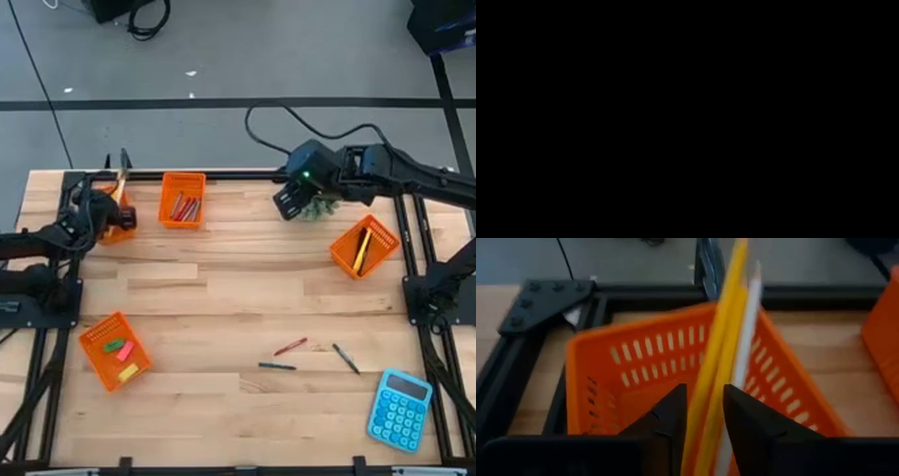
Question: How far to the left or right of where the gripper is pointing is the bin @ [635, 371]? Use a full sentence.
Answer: Seen from the wrist camera, the bin @ [635, 371] is offset from the fingertips by 1.8 inches to the left.

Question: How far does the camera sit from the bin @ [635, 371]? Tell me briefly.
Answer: The bin @ [635, 371] lies at roughly 5.6 inches from the camera.

